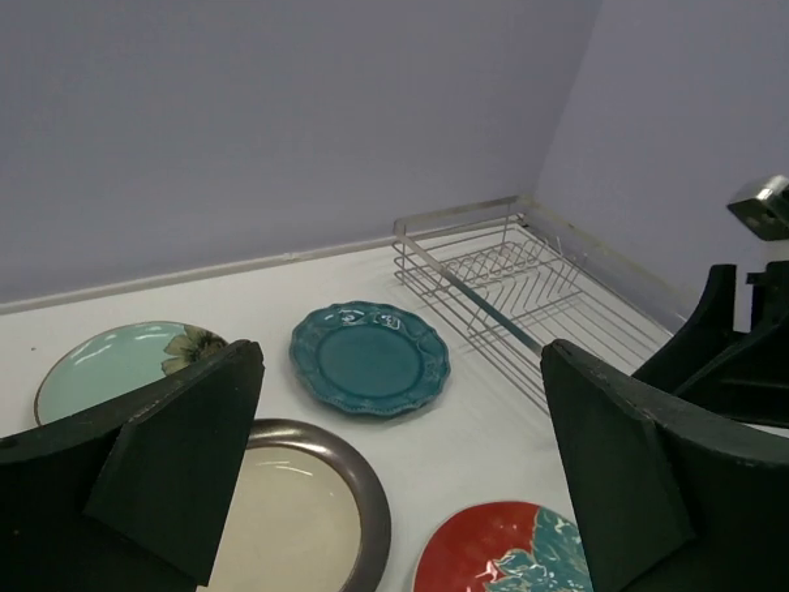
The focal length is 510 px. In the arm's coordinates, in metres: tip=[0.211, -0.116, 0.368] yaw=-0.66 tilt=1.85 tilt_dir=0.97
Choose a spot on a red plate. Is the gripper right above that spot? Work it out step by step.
Red plate: at (497, 549)
Where the gripper would land: below the image
Gap right in the image ≈ 0.146 m
Gap up in the image ≈ 0.140 m
Image right, in the arm's axes = (cos(yaw), sin(yaw)) = (cos(-0.66), sin(-0.66)) = (0.790, -0.613)
Image up, in the arm's axes = (-sin(yaw), cos(yaw)) = (0.613, 0.790)
Move = gap right * image right + gap up * image up = 0.146 * (0.790, -0.613) + 0.140 * (0.613, 0.790) = (0.201, 0.021) m
Goal = tip + move = (0.211, -0.116) + (0.201, 0.021) = (0.412, -0.095) m
Distance to move = sqrt(0.201^2 + 0.021^2) = 0.202 m
Lined up (within 0.02 m)? 0.202 >= 0.02, so no
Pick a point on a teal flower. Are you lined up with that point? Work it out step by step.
Teal flower: at (552, 570)
Where the gripper would land: below the image
Gap right in the image ≈ 0.198 m
Gap up in the image ≈ 0.127 m
Image right, in the arm's axes = (cos(yaw), sin(yaw)) = (cos(-0.66), sin(-0.66)) = (0.790, -0.613)
Image up, in the arm's axes = (-sin(yaw), cos(yaw)) = (0.613, 0.790)
Move = gap right * image right + gap up * image up = 0.198 * (0.790, -0.613) + 0.127 * (0.613, 0.790) = (0.234, -0.021) m
Goal = tip + move = (0.211, -0.116) + (0.234, -0.021) = (0.445, -0.137) m
Distance to move = sqrt(0.234^2 + (-0.021)^2) = 0.235 m
Lined up (within 0.02 m)? 0.235 >= 0.02, so no
